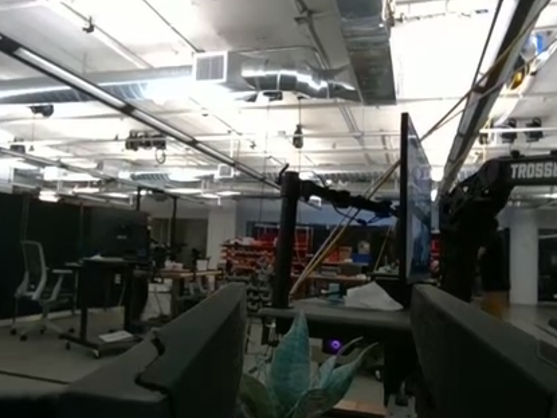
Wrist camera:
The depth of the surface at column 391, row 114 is 4.86 m.
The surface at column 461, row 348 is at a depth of 0.08 m.
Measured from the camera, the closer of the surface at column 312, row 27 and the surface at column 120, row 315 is the surface at column 312, row 27.
